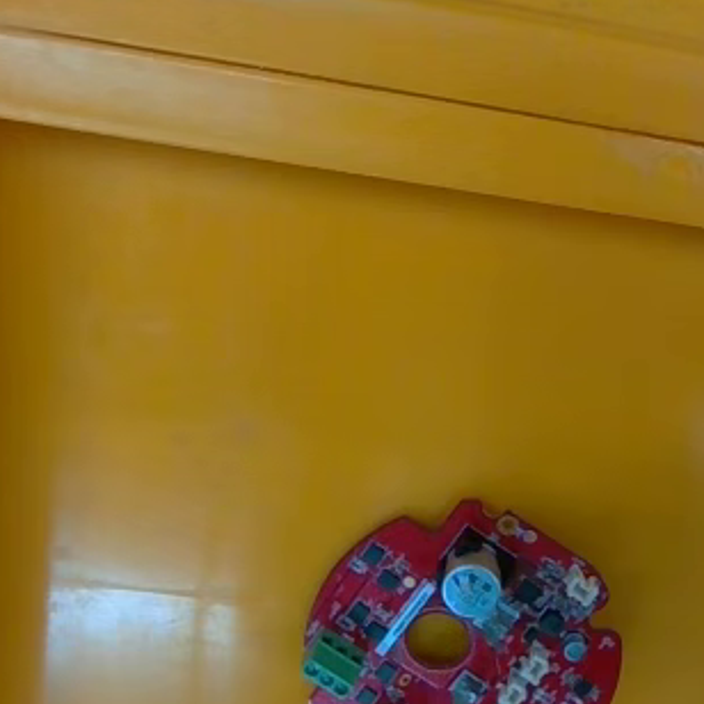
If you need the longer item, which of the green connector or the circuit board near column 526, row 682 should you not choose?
The green connector.

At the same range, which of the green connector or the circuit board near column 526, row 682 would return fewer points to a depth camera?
The green connector.

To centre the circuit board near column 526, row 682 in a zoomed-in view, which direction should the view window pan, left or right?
Right.

